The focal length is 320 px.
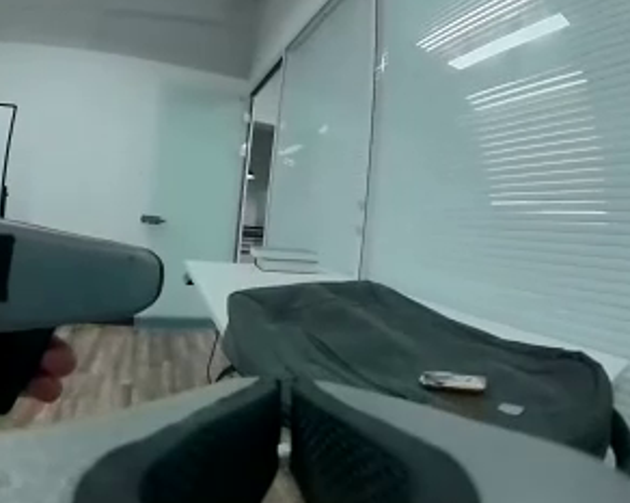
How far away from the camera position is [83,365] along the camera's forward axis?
6.082 feet

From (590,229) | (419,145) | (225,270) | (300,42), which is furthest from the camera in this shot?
(300,42)

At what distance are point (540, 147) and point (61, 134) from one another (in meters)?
3.31

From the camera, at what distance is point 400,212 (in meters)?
1.08

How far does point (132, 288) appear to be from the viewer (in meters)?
0.10

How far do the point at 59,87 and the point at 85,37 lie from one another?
558 mm

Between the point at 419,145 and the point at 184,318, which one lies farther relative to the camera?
the point at 184,318

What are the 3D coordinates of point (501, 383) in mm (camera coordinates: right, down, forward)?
(205, 147, 326)

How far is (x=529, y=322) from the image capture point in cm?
68.4

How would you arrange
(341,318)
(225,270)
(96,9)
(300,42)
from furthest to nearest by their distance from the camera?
(96,9), (300,42), (225,270), (341,318)

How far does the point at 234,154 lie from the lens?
300.0cm

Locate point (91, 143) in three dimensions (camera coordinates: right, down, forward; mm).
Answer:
(-1993, -939, 2413)

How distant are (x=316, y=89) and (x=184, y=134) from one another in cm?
165.0

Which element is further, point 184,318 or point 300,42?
point 184,318

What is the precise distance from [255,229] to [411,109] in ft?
7.40

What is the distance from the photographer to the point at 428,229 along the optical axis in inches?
38.44

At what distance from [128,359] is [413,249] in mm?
2142

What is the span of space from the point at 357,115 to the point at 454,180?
61.5 cm

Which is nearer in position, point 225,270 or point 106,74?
point 225,270

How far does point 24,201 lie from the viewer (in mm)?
2192

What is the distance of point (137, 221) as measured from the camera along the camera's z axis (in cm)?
266.7

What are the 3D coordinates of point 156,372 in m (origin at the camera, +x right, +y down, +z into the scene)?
(-1.065, 0.845, 2.020)

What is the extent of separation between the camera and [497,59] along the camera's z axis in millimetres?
736
